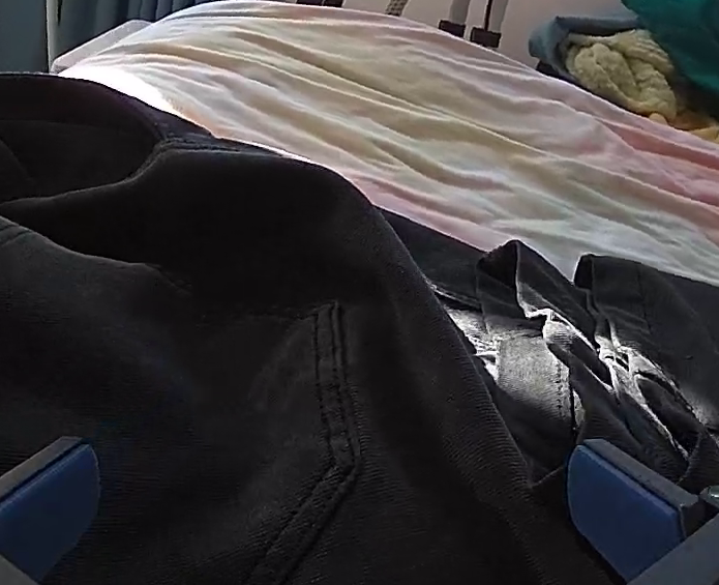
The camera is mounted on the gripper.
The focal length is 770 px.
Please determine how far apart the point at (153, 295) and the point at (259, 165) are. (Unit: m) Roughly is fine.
around 0.07 m
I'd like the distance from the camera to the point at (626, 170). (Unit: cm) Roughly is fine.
around 64 cm
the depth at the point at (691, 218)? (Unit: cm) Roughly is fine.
around 61 cm
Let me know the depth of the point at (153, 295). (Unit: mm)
around 274 mm
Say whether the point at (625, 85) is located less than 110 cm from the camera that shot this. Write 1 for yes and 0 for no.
0
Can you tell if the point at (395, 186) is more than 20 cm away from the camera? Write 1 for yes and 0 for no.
1
